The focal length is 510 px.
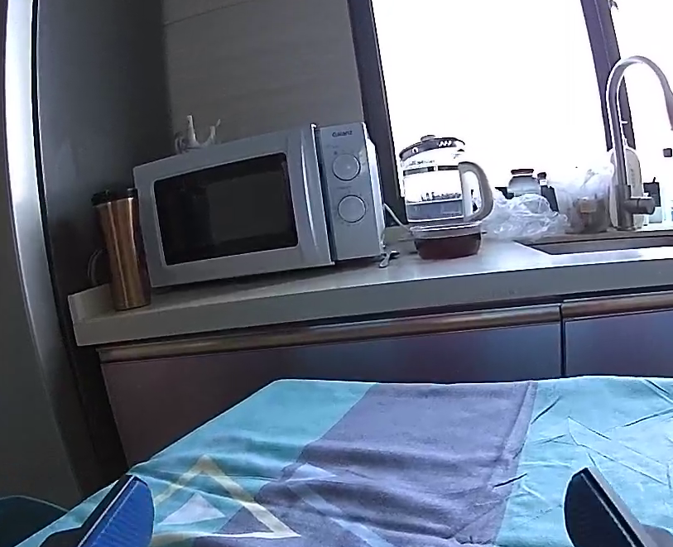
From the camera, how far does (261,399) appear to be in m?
0.532

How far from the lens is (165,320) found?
75.1 centimetres

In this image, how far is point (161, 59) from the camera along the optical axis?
1.245 meters

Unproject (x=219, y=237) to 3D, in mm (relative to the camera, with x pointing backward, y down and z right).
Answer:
(-934, -69, -217)

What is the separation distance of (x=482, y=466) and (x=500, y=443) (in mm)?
37

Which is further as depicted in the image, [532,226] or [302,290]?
[532,226]

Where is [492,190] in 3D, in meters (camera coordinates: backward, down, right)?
(-1.047, -0.183, 0.330)

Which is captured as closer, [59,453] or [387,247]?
[59,453]

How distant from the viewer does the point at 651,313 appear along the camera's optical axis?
0.640 meters

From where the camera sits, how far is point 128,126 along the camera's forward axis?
105.9cm

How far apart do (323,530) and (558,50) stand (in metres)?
1.422

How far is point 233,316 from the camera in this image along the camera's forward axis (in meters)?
0.733

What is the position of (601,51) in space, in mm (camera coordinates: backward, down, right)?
(-1232, -668, 748)

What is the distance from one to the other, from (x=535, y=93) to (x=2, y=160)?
128.3 cm

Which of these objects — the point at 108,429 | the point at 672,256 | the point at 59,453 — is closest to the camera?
the point at 672,256

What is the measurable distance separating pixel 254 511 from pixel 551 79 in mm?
1372

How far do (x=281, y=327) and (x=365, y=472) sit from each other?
39.8 cm

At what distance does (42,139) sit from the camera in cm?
74.6

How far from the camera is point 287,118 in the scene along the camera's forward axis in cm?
125.9

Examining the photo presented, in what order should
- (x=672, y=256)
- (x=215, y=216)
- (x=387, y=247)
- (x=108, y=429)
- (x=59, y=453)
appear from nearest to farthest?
(x=672, y=256) < (x=59, y=453) < (x=108, y=429) < (x=215, y=216) < (x=387, y=247)

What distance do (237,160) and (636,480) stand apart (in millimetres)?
803

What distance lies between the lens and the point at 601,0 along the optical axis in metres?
1.207

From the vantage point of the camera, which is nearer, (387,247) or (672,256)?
(672,256)
